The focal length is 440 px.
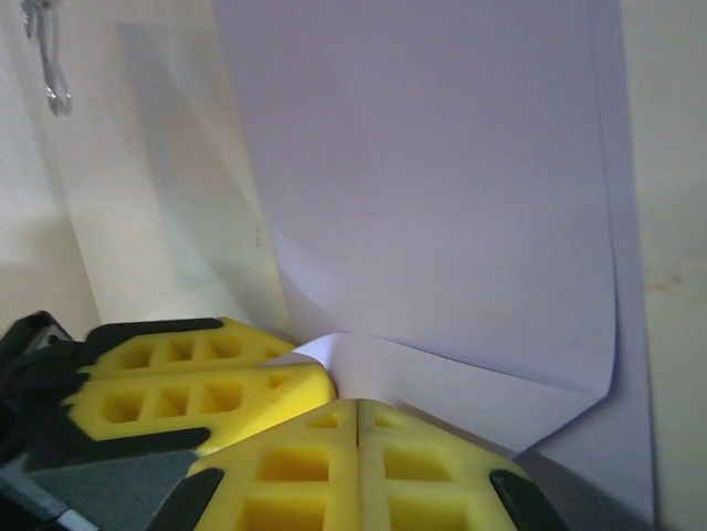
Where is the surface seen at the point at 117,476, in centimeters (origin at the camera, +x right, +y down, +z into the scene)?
(-5.1, 4.6, 9.4)

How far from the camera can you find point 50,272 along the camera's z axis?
0.60m

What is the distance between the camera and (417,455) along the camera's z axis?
0.07m

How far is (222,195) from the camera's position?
0.16 meters

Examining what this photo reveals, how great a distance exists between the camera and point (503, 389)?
79mm

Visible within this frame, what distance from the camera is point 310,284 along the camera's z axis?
0.12 m

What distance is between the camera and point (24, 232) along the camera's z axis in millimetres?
576

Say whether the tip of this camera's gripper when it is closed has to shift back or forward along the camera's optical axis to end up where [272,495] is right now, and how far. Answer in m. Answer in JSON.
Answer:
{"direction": "back", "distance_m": 0.035}

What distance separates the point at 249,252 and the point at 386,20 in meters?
0.09

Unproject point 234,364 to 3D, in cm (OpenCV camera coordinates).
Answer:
(-3.3, 2.8, 12.1)

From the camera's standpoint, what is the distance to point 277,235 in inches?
5.20

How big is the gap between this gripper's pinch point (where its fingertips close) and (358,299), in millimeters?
29

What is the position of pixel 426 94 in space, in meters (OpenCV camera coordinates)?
(0.013, -0.030, 0.076)

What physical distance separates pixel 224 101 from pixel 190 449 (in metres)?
0.10

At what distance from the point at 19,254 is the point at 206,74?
587mm

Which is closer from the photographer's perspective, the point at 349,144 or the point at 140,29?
the point at 349,144

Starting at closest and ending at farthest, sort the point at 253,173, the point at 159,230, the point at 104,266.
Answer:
the point at 253,173
the point at 159,230
the point at 104,266

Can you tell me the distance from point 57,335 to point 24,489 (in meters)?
0.07

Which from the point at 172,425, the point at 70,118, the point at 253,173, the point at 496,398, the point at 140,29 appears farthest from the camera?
the point at 70,118

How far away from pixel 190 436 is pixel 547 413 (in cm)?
7.6

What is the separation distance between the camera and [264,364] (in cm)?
12.1

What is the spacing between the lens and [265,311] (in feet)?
0.50

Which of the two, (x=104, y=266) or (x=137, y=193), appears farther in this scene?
(x=104, y=266)

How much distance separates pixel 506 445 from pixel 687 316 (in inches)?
1.64

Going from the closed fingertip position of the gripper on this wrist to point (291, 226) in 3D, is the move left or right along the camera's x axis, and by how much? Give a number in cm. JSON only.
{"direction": "left", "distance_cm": 1.9}

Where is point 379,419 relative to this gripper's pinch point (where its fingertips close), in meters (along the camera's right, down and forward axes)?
(0.004, -0.004, -0.012)

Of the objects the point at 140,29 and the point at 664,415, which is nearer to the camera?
the point at 664,415
